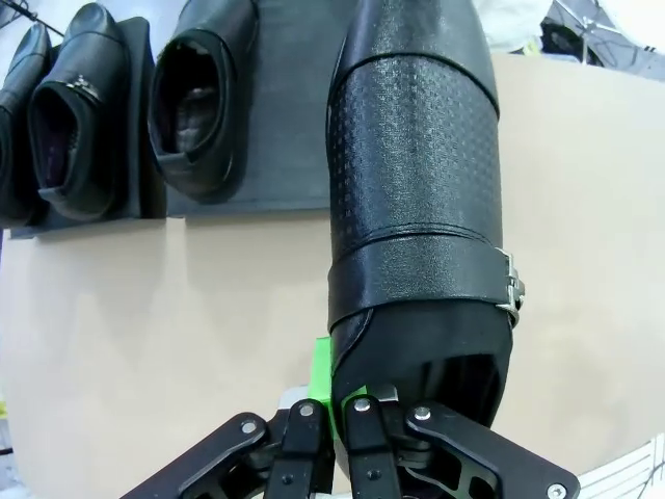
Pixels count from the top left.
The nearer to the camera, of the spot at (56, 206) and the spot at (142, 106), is the spot at (56, 206).
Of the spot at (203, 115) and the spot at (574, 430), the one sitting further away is the spot at (574, 430).
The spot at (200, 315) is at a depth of 39.5 centimetres.
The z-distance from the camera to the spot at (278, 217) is 41.6 centimetres.
